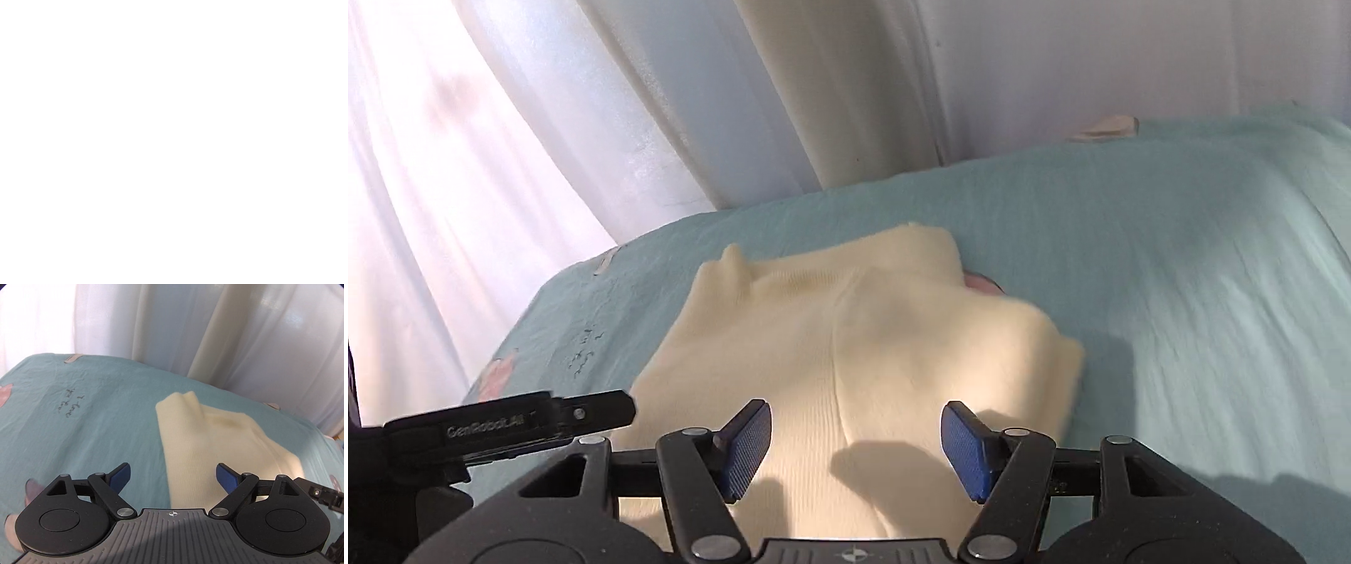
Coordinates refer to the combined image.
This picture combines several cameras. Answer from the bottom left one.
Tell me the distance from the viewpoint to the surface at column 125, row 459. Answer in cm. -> 21.1 cm
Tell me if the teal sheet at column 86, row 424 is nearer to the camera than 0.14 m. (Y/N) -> N
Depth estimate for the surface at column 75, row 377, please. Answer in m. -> 0.313 m
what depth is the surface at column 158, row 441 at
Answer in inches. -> 9.6 in
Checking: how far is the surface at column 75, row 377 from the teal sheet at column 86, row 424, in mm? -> 160 mm
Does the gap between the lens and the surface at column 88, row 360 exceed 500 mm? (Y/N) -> N
